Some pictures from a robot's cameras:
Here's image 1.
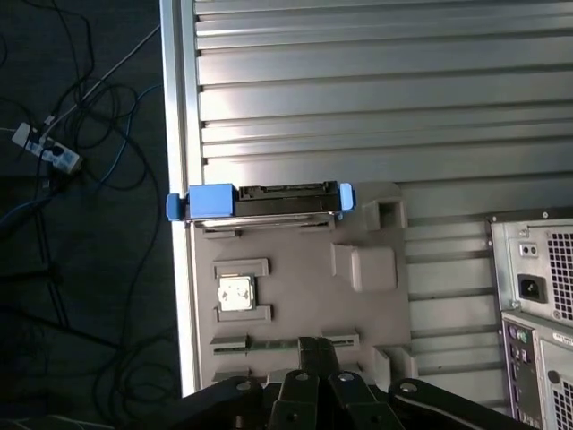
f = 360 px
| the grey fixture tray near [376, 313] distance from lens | 36.5 cm. |
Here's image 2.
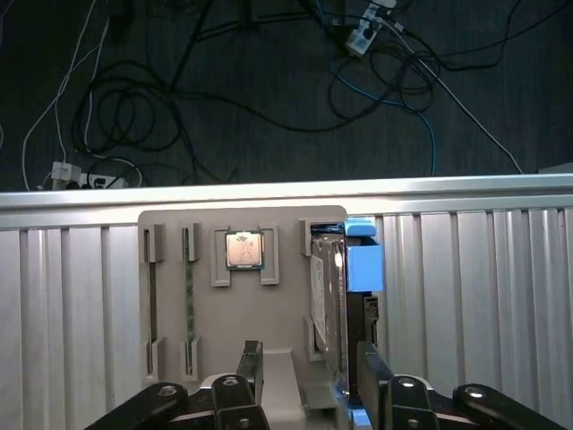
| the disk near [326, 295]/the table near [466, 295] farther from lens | The table. |
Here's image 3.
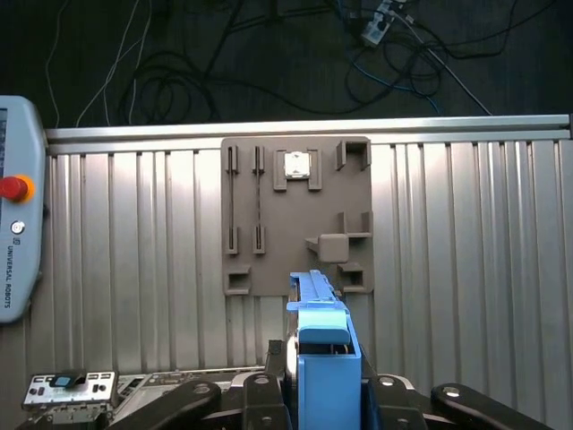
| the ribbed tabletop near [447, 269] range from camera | 49.0 cm. |
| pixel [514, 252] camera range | 49.0 cm. |
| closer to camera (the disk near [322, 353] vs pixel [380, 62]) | The disk near [322, 353]. |
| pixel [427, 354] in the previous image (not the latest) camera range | 35.8 cm. |
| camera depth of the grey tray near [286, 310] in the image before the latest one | 34.6 cm. |
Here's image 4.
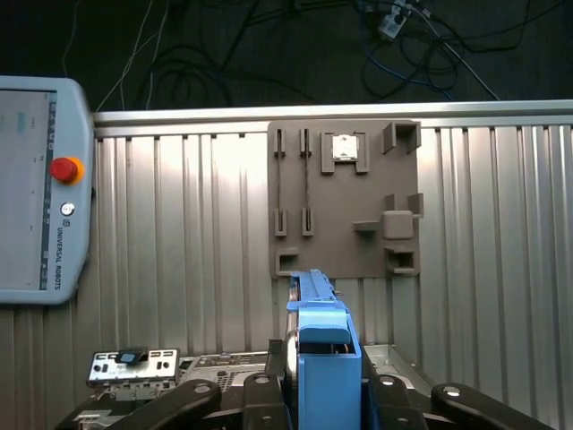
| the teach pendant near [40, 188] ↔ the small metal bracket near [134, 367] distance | 27.2 cm. |
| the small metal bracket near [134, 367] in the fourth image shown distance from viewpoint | 35.5 cm. |
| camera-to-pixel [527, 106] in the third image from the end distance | 118.7 cm. |
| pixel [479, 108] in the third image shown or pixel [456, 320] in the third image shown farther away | Pixel [479, 108] in the third image shown. |
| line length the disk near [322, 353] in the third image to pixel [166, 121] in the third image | 131.4 cm. |
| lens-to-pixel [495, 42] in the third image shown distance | 127.6 cm. |
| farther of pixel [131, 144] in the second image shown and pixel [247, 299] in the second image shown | Pixel [131, 144] in the second image shown. |
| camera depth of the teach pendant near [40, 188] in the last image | 45.6 cm. |
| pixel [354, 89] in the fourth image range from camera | 130.2 cm. |
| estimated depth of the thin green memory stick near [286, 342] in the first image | 35.4 cm. |
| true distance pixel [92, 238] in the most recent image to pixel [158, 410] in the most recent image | 45.5 cm. |
